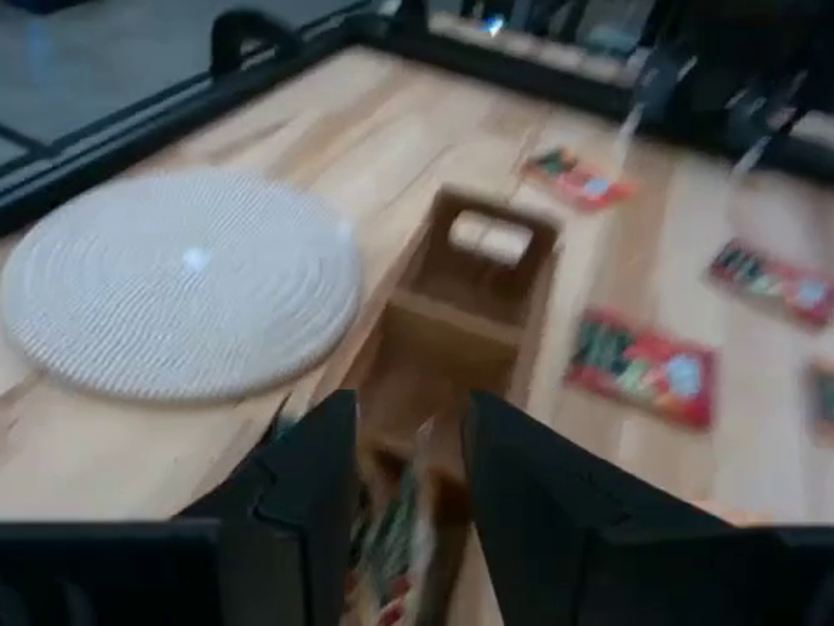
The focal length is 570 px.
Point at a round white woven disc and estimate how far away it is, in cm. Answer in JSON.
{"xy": [181, 284], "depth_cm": 30.9}
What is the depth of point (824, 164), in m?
0.494
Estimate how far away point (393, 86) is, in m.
0.553
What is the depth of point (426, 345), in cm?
26.9
